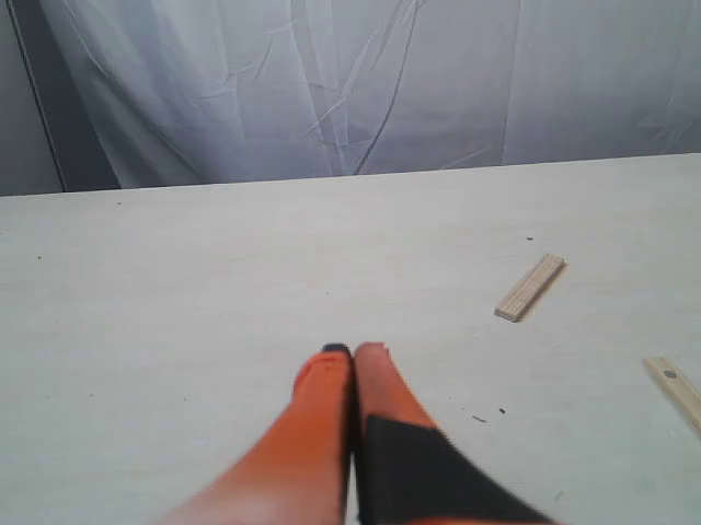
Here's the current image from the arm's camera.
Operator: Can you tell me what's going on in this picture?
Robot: An orange and black gripper points out over a pale, mostly bare tabletop with two small wooden pieces on the right and a wrinkled grey sheet hanging behind it.
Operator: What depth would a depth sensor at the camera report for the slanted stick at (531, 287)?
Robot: Maybe 47.9 cm.
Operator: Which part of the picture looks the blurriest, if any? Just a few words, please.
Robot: The gripper in the foreground
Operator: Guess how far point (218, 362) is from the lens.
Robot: That's 40.2 cm.
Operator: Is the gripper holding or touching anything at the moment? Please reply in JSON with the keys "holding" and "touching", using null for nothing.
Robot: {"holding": null, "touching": null}
